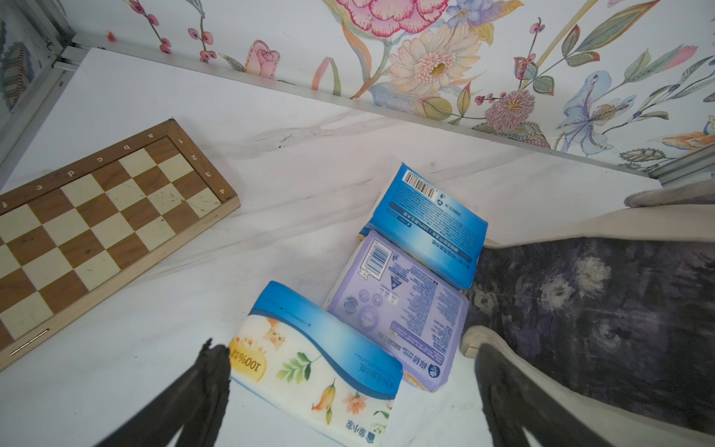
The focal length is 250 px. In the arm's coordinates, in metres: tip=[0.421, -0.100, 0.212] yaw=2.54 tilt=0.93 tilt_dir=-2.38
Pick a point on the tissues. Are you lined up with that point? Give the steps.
Tissues: at (317, 364)
Spot straight below the gripper: (316, 350)
Gap right in the image: about 0.001 m
Gap up in the image: about -0.007 m
Image right, in the arm's axes = (cos(yaw), sin(yaw)) = (cos(2.54), sin(2.54)) = (-0.824, 0.566)
Image up, in the arm's axes = (-sin(yaw), cos(yaw)) = (-0.566, -0.824)
Move = gap right * image right + gap up * image up = 0.001 * (-0.824, 0.566) + (-0.007) * (-0.566, -0.824) = (0.003, 0.006) m
Goal = tip + move = (0.421, -0.100) + (0.003, 0.006) = (0.424, -0.094) m
Length of the move = sqrt(0.003^2 + 0.006^2) = 0.007 m
Lined up (within 0.02 m)? 0.007 < 0.02, so yes
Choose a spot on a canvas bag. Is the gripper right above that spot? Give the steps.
Canvas bag: at (600, 310)
Spot straight below the gripper: (316, 350)
Gap right in the image: about 0.233 m
Gap up in the image: about 0.029 m
Image right, in the arm's axes = (cos(yaw), sin(yaw)) = (cos(2.54), sin(2.54)) = (-0.824, 0.566)
Image up, in the arm's axes = (-sin(yaw), cos(yaw)) = (-0.566, -0.824)
Move = gap right * image right + gap up * image up = 0.233 * (-0.824, 0.566) + 0.029 * (-0.566, -0.824) = (-0.208, 0.108) m
Goal = tip + move = (0.421, -0.100) + (-0.208, 0.108) = (0.213, 0.008) m
Length of the move = sqrt((-0.208)^2 + 0.108^2) = 0.234 m
Lined up (within 0.02 m)? 0.234 >= 0.02, so no
